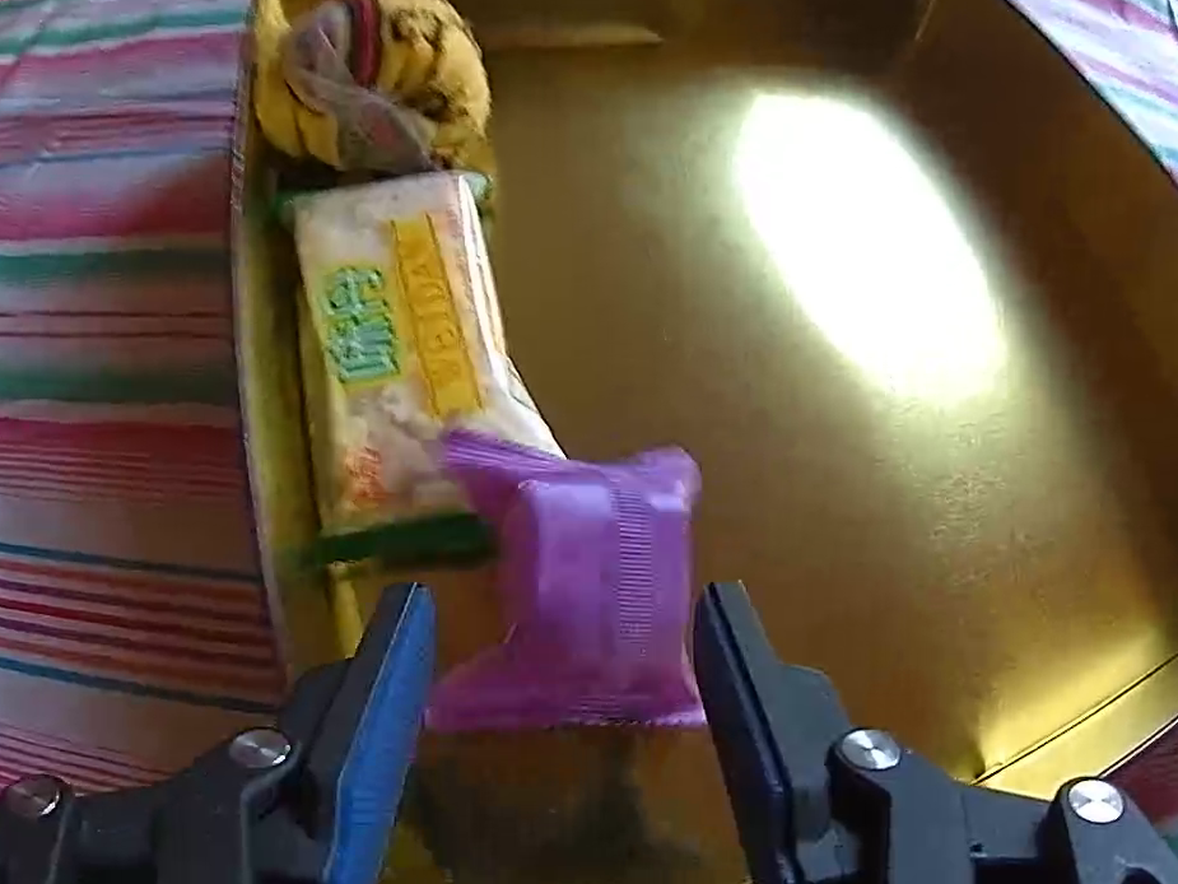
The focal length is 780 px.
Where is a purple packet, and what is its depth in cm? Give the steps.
Pixel: (596, 539)
Endpoints: (564, 459), (564, 724)
Size in pixels = 724 - 459 = 265 px
Actual size: about 4.9 cm
Depth = focal length * actual size / size in pixels = 780 * 4.9 / 265 = 14.4 cm
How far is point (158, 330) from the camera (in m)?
0.20
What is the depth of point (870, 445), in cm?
20.1
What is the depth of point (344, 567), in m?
0.16
